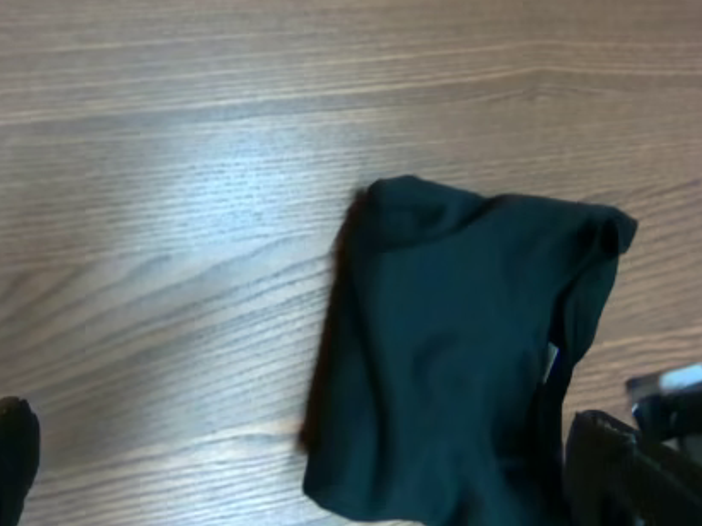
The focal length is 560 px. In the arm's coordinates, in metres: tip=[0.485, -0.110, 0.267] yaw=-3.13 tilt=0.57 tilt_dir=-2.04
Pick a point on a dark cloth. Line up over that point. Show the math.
Dark cloth: at (477, 275)
Spot straight below the gripper: (182, 304)
Error right in the image ≈ 0.211 m
Error up in the image ≈ 0.019 m
Image right, in the arm's axes = (cos(yaw), sin(yaw)) = (cos(-3.13), sin(-3.13)) = (-1.000, -0.012)
Image up, in the arm's axes = (-sin(yaw), cos(yaw)) = (0.012, -1.000)
Move = error right × image right + error up × image up = 0.211 × (-1.000, -0.012) + 0.019 × (0.012, -1.000) = (-0.211, -0.022) m
Goal = tip + move = (0.485, -0.110) + (-0.211, -0.022) = (0.274, -0.132) m
Distance to move = √((-0.211)² + (-0.022)²) = 0.212 m
Lined up already (within 0.02 m)? 0.212 ≥ 0.02, so no
